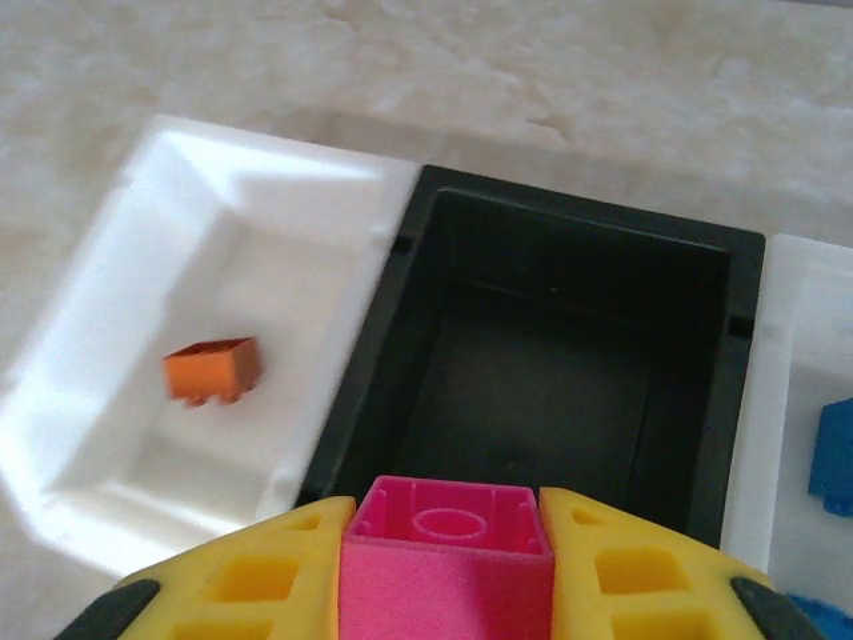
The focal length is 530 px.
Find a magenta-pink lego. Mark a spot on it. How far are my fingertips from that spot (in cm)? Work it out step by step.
Where the fingertips would meet: pixel (430, 523), depth: about 9.3 cm
Magenta-pink lego: pixel (447, 567), depth: about 7.3 cm
Forward = object depth - fingertip depth = 7.3 - 9.3 = -2.0 cm
Right of the fingertips: about 0.2 cm
Down from the fingertips: about -0.2 cm
Distance = sqrt(forward^2 + right^2 + down^2) = sqrt((-2.0)^2 + 0.2^2 + (-0.2)^2) = 2.0 cm
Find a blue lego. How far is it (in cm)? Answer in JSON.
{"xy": [837, 456], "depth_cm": 19.7}
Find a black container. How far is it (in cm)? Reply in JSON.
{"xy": [587, 224], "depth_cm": 18.1}
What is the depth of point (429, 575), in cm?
7.3
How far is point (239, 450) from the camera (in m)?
0.246
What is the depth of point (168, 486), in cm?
24.6
